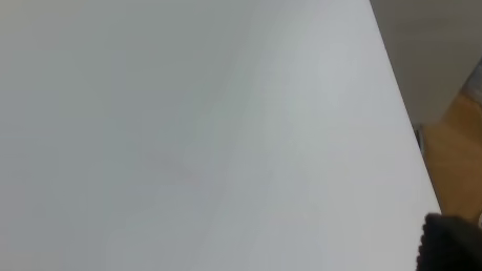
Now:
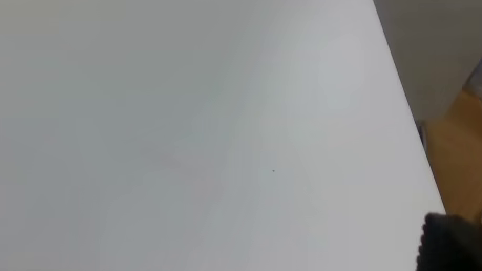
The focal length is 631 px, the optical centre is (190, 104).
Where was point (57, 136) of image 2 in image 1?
[55, 138]
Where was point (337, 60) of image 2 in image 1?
[335, 64]
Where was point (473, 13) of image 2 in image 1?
[470, 17]
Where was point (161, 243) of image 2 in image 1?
[159, 245]
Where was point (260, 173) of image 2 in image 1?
[258, 176]
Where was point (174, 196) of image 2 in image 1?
[172, 199]
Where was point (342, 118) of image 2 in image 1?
[340, 121]
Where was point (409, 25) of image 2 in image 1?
[406, 29]
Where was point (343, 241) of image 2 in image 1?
[341, 244]
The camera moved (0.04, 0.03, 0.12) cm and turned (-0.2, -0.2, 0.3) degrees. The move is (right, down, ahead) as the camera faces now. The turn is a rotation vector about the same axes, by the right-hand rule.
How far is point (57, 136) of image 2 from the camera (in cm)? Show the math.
Same point in image 1: (55, 138)
Lens distortion: small
Without the rotation = (55, 138) rotated by (0.2, 0.2, -0.3) degrees = (58, 136)
Parallax in x = 58 - 57 = 1 px, too small to triangulate
Estimated depth ≈ 39.9 cm
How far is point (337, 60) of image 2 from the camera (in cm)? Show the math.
Same point in image 1: (335, 64)
Lens distortion: small
Without the rotation = (335, 64) rotated by (0.2, 0.2, -0.3) degrees = (337, 61)
Parallax in y = 61 - 60 = 1 px, too small to triangulate
Estimated depth ≈ 44.2 cm
